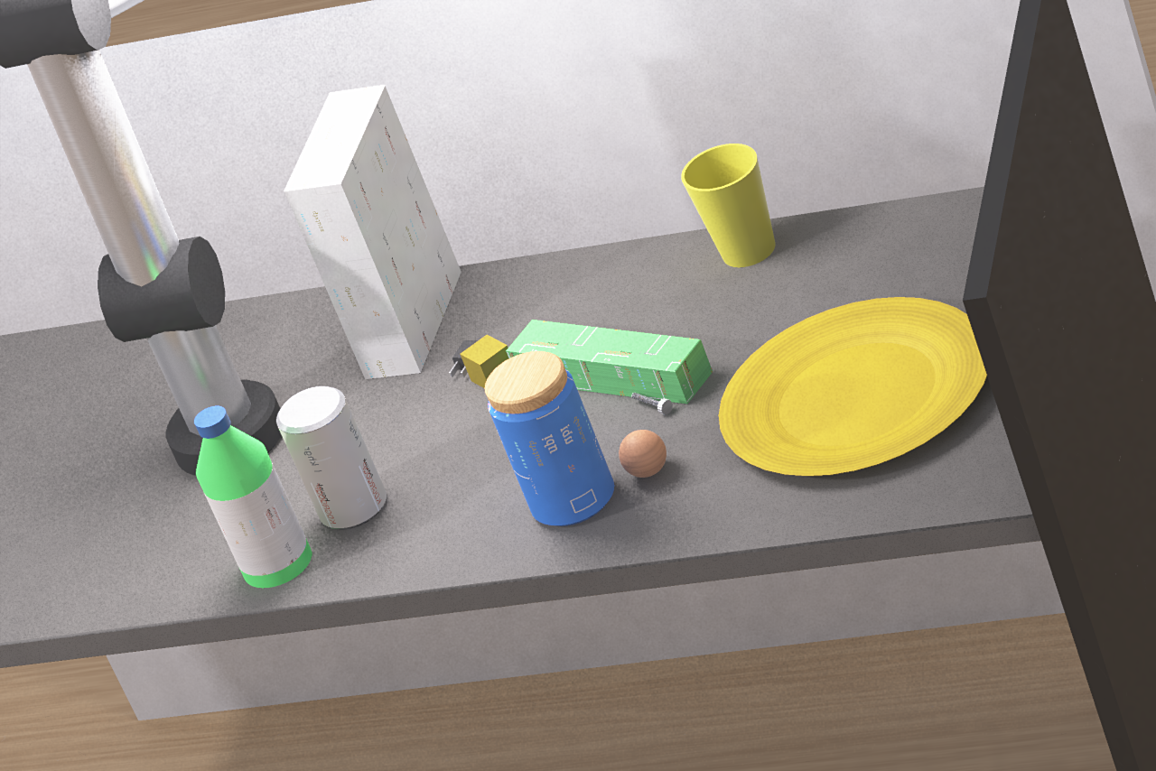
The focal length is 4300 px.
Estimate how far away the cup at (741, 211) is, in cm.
405.5
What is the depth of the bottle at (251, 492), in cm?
388.8
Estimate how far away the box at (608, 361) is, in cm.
403.1
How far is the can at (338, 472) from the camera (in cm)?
397.4
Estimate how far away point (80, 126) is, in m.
3.877
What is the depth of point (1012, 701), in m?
4.574
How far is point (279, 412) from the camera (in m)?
3.899
